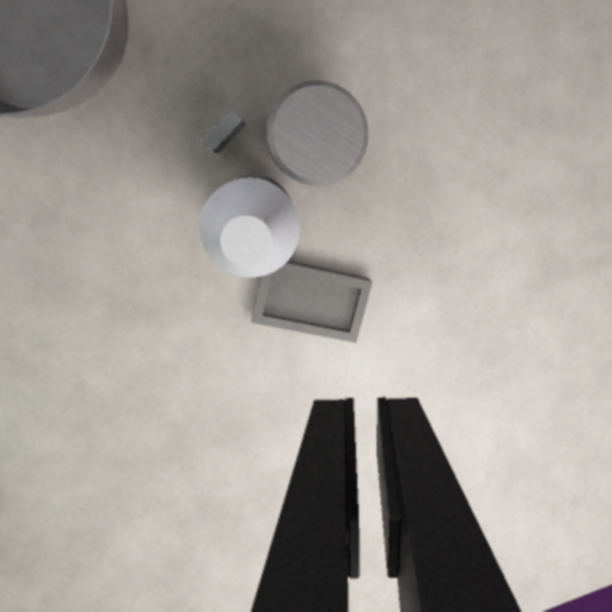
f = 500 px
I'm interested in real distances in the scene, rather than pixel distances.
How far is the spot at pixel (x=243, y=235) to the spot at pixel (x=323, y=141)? about 11 centimetres
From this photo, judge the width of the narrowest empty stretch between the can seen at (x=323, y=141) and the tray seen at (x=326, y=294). about 8 centimetres
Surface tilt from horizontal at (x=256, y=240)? about 0°
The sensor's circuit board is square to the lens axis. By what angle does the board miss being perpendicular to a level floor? about 73°
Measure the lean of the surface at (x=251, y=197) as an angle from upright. about 30°
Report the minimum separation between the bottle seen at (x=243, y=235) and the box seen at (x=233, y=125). about 3 centimetres
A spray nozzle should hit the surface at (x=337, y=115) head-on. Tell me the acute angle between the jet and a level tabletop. about 90°
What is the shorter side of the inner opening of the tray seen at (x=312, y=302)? about 5 centimetres
